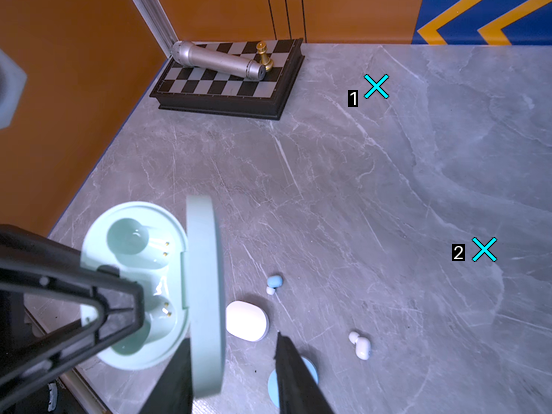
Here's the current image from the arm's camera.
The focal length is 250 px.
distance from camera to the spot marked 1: 18.2 in
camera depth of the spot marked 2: 13.1 in
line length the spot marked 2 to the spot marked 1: 11.0 in
